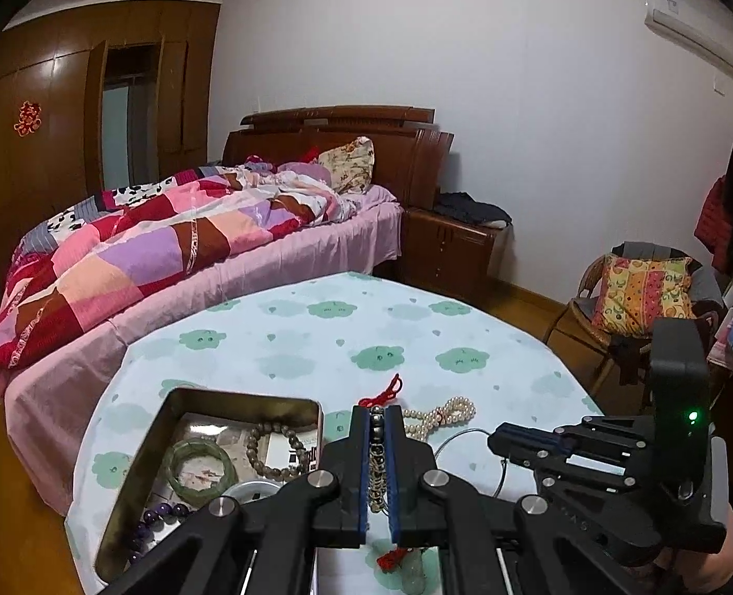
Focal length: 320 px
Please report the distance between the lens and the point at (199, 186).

124 centimeters.

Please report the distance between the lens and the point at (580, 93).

124 centimeters.

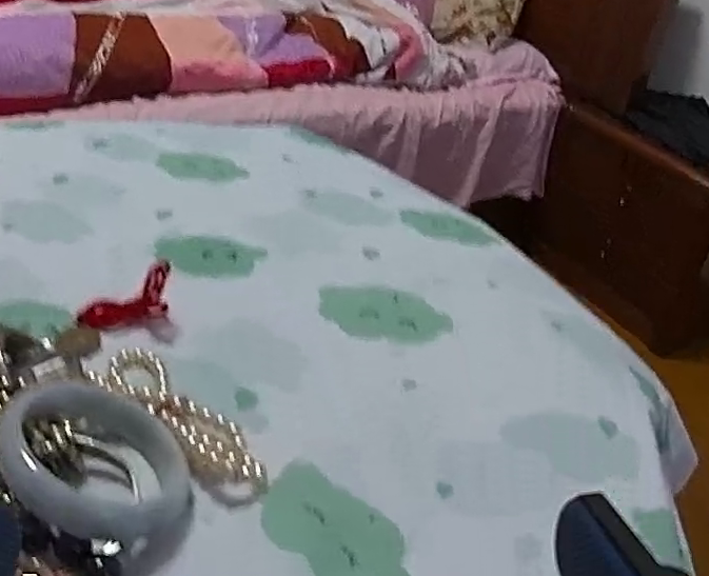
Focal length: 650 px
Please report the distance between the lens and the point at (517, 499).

25 centimeters.

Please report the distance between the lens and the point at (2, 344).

24 centimeters.

